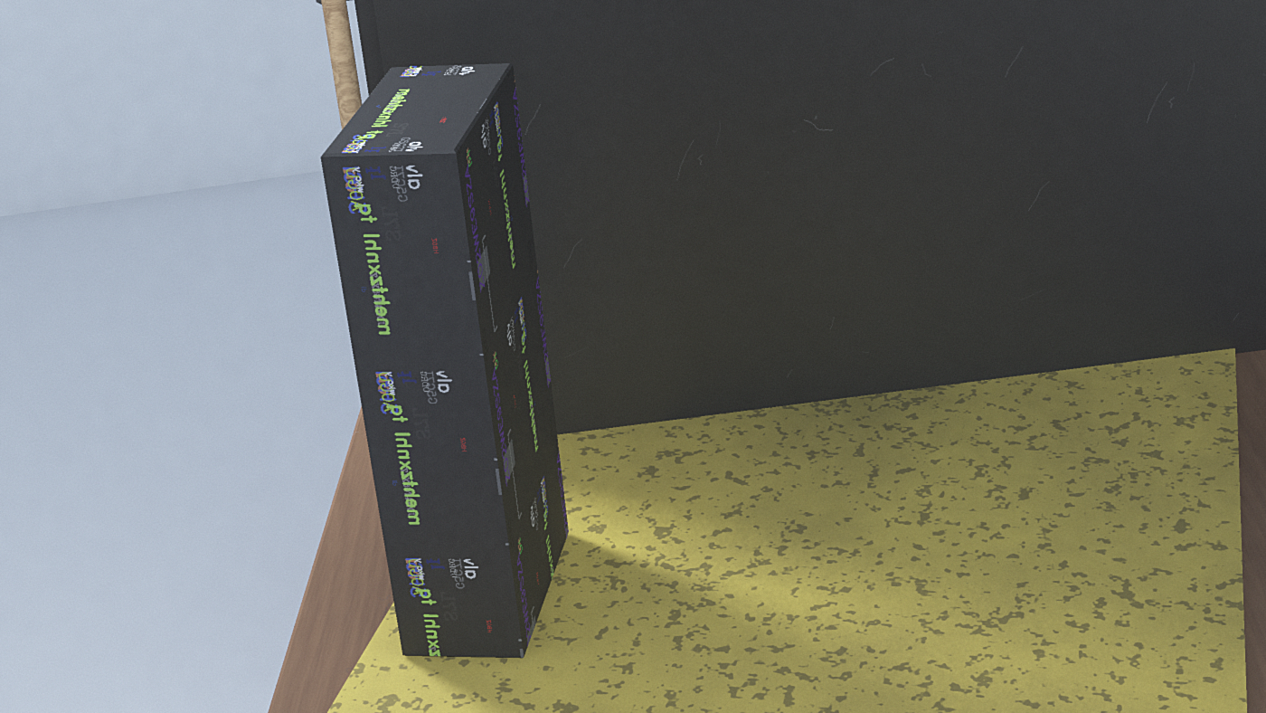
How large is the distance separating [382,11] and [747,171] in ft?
0.491

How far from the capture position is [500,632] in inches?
27.41

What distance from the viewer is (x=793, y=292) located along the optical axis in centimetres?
82.3

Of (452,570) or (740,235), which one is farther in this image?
(740,235)

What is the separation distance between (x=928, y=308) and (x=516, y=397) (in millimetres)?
211

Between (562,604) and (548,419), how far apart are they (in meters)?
0.065

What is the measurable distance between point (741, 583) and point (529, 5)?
0.725 ft

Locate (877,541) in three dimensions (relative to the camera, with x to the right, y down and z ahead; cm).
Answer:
(8.7, 6.5, 74.6)

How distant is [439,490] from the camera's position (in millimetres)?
675

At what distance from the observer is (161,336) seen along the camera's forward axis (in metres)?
3.248

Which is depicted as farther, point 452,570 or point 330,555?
point 330,555

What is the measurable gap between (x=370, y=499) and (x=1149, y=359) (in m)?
0.317

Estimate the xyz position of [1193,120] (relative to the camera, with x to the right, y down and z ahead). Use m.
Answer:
(0.215, -0.090, 0.809)

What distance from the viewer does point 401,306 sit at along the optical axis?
647 millimetres

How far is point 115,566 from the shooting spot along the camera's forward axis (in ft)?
8.643

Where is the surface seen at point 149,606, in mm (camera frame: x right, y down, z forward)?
(-583, 302, 2543)

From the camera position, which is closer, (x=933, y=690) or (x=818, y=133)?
(x=933, y=690)

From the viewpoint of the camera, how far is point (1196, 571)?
0.711 metres

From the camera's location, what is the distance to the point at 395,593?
696 millimetres

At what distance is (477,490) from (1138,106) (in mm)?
308

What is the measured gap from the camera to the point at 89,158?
3.758 m
